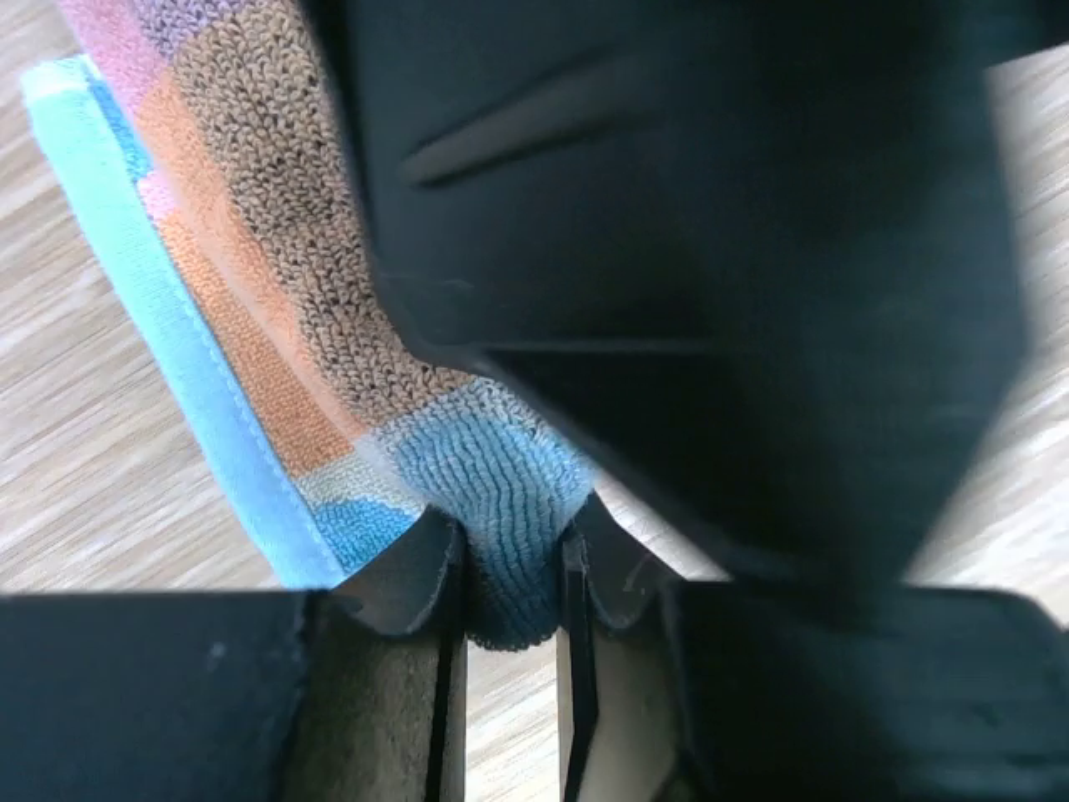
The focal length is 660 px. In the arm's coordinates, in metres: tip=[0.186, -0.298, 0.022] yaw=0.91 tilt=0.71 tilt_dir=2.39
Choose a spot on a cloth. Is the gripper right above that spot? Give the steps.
Cloth: pixel (217, 82)
Going straight down, the gripper lands at: (521, 485)
Offset right in the picture ≈ -0.059 m
Offset up in the picture ≈ 0.084 m
Picture right, in the arm's axes = (cos(yaw), sin(yaw)) = (cos(0.91), sin(0.91)) = (0.614, 0.790)
Picture up, in the arm's axes = (-sin(yaw), cos(yaw)) = (-0.790, 0.614)
Move = offset right * picture right + offset up * picture up = -0.059 * (0.614, 0.790) + 0.084 * (-0.790, 0.614) = (-0.103, 0.005) m
New position = tip + move = (0.186, -0.298) + (-0.103, 0.005) = (0.083, -0.293) m
Distance to move = sqrt((-0.103)^2 + 0.005^2) = 0.103 m
Lined up (within 0.02 m)? 0.103 >= 0.02, so no
